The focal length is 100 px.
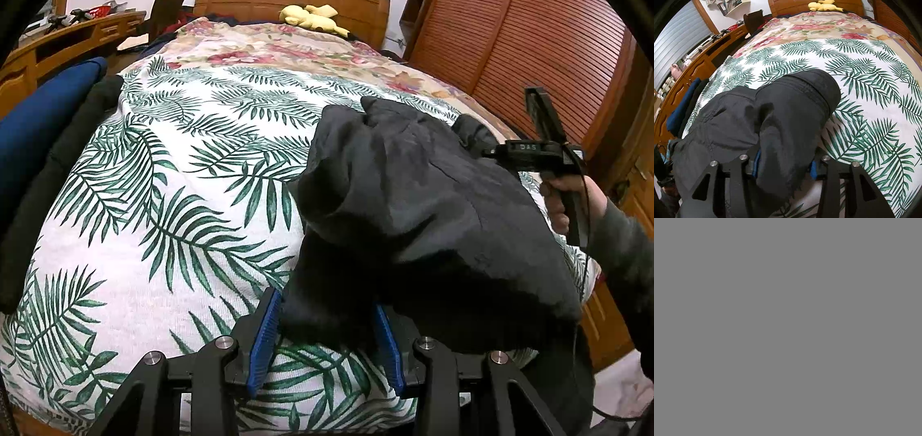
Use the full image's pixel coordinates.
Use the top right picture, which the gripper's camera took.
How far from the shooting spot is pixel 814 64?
0.242m

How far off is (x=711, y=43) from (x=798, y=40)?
1.557 metres

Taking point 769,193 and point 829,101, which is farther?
point 829,101

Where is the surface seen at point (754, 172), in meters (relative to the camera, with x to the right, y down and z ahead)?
(-0.022, 0.044, 0.064)

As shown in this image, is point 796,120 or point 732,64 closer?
point 796,120

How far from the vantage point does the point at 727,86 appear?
346 millimetres

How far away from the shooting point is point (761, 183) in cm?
6.5

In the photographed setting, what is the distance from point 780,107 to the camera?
0.304 ft

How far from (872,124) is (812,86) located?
12.0cm

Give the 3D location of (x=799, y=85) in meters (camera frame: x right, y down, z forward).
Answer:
(0.015, -0.028, 0.104)

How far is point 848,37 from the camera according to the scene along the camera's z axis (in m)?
0.293

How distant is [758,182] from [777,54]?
0.402 meters

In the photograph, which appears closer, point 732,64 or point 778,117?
point 778,117

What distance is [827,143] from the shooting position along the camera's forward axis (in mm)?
131

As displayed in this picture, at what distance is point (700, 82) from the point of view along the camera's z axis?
39.0 centimetres

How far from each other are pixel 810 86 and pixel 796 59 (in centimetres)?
23.1

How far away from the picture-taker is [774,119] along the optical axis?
0.091 m
